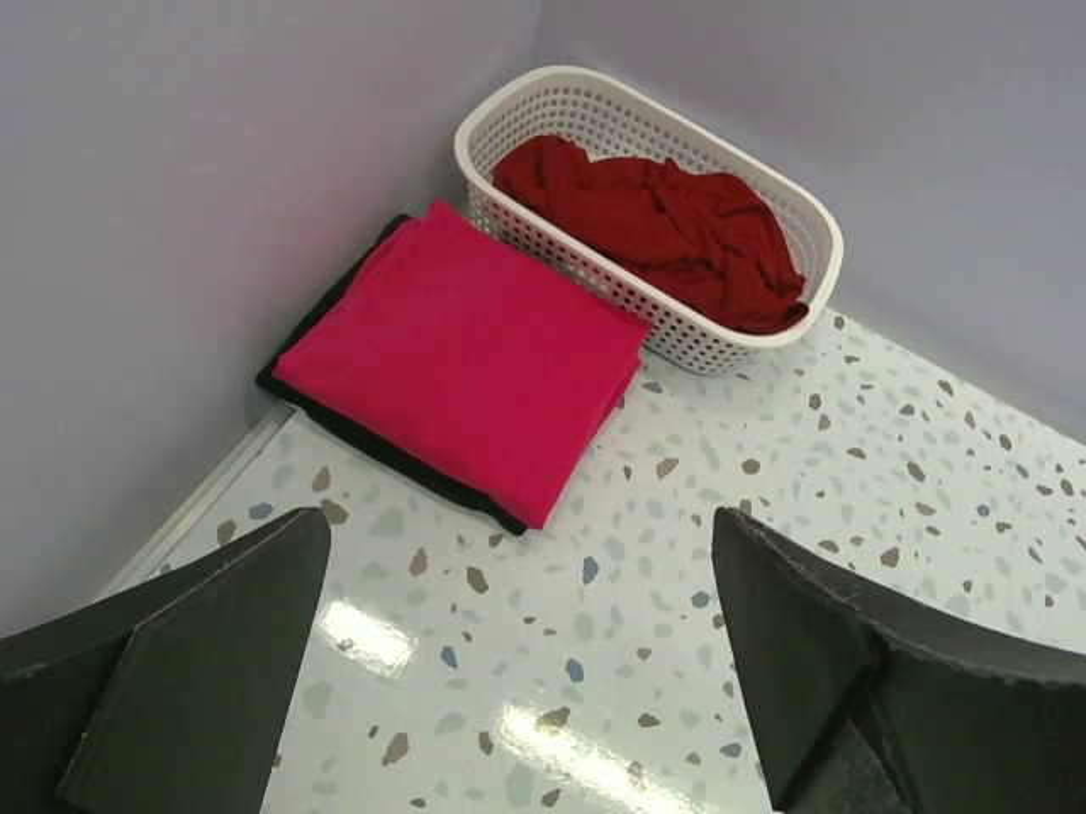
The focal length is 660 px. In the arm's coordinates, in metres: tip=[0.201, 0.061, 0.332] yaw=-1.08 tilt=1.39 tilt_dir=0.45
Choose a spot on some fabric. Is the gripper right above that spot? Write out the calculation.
Fabric: pixel (459, 348)
Spot straight below the gripper: (428, 710)
Offset right in the picture ~ -0.002 m
Offset up in the picture ~ 0.248 m
Picture right, in the arm's axes = (cos(yaw), sin(yaw)) = (cos(-1.08), sin(-1.08)) = (0.471, -0.882)
Picture up, in the arm's axes = (-sin(yaw), cos(yaw)) = (0.882, 0.471)
Move = offset right * picture right + offset up * picture up = -0.002 * (0.471, -0.882) + 0.248 * (0.882, 0.471) = (0.218, 0.119) m
Target = tip + move = (0.201, 0.061) + (0.218, 0.119) = (0.419, 0.180) m
Length of the move = sqrt(0.218**2 + 0.119**2) = 0.248 m
Lined up (within 0.02 m)? 0.248 >= 0.02, so no
